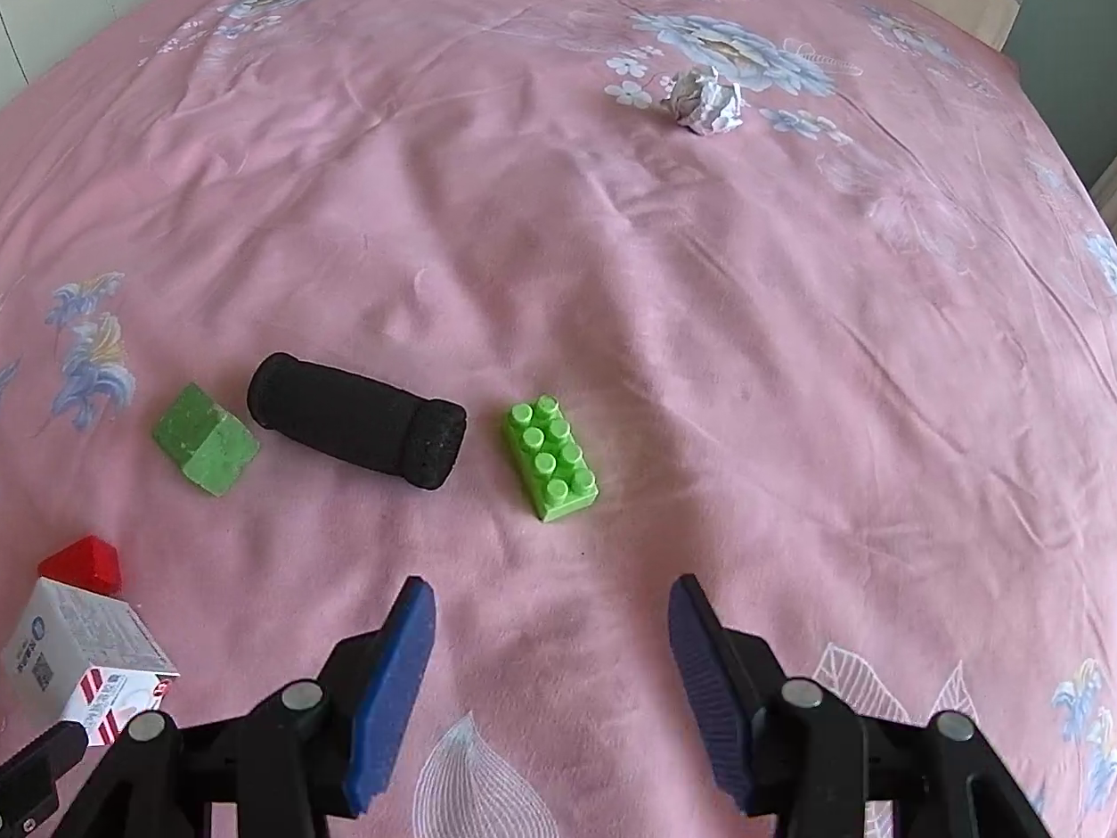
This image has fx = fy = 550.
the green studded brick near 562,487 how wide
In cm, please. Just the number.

2.4

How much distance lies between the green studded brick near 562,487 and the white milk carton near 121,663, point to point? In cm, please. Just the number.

17.2

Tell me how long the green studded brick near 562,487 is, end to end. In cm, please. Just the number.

4.4

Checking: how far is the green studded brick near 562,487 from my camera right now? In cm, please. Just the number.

19.3

